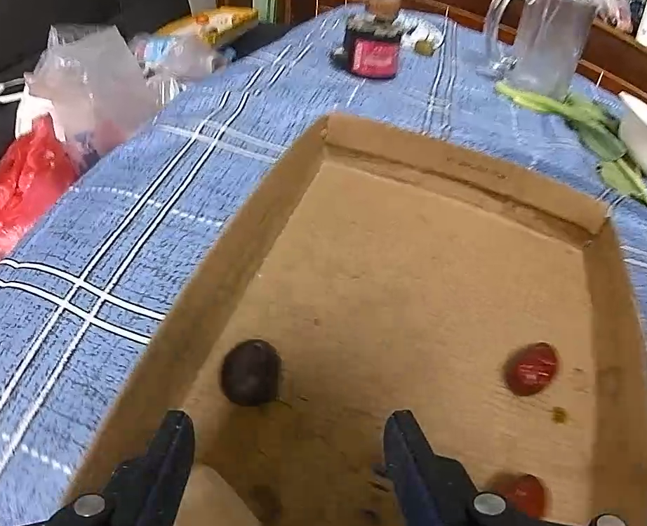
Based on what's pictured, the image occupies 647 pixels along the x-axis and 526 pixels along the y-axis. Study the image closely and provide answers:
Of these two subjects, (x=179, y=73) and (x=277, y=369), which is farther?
(x=179, y=73)

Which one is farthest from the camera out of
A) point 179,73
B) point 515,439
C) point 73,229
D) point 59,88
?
point 179,73

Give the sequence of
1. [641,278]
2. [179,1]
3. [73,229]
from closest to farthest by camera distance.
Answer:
[73,229]
[641,278]
[179,1]

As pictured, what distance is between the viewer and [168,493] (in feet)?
0.262

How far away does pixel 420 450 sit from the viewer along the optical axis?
92mm

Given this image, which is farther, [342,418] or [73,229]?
[73,229]

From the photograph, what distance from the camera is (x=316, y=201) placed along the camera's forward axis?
0.262m

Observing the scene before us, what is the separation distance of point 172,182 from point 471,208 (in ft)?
0.640

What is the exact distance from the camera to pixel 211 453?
0.501 feet

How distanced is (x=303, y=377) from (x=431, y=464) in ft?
0.326

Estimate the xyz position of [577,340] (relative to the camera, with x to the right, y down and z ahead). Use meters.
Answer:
(0.145, 0.040, 0.211)

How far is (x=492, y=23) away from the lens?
1.273ft

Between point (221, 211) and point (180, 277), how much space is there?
2.12 inches

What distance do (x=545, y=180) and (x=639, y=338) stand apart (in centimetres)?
11.7

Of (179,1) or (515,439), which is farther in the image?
(179,1)

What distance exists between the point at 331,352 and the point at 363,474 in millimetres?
57

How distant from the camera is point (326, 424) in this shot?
166mm

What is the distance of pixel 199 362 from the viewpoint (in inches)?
6.93

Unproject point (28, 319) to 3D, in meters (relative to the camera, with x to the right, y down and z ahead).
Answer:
(-0.143, 0.024, 0.173)

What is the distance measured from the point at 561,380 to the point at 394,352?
0.304ft

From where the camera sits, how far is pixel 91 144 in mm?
609

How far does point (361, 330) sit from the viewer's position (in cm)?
20.0

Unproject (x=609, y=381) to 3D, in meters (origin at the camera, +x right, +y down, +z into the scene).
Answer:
(0.152, 0.057, 0.184)
